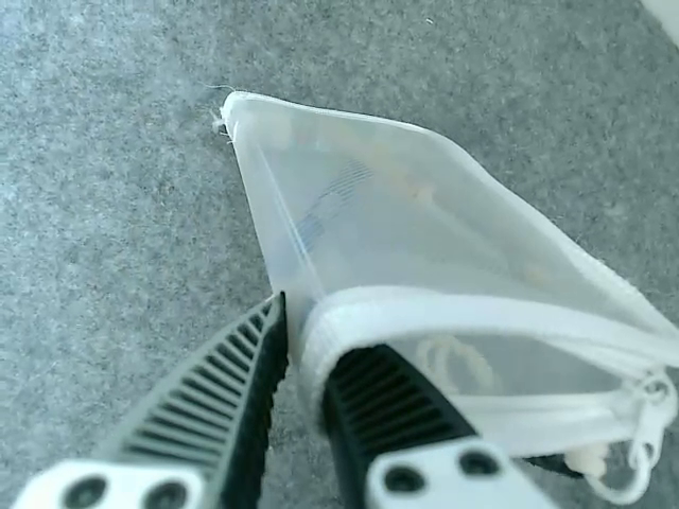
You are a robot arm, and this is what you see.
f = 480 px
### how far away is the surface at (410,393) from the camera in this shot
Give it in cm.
9.1 centimeters

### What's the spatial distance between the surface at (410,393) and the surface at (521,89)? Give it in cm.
26.5 centimeters

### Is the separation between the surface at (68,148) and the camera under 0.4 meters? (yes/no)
Yes

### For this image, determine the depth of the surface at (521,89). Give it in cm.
29.9 centimeters

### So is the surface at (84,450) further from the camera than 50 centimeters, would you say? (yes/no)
No

